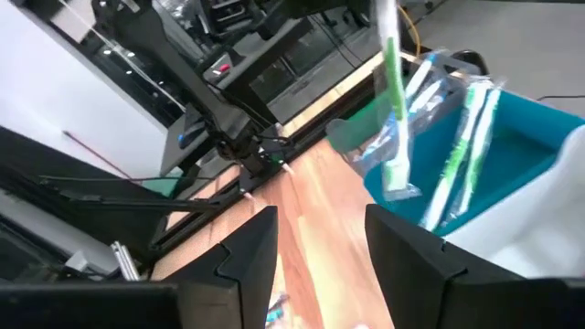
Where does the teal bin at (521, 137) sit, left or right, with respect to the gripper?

right

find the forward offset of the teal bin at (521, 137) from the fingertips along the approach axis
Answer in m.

0.223 meters

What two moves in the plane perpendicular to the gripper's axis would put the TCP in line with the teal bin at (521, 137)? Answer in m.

right 0.240 meters and down 0.032 meters

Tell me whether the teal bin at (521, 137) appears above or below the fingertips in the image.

above

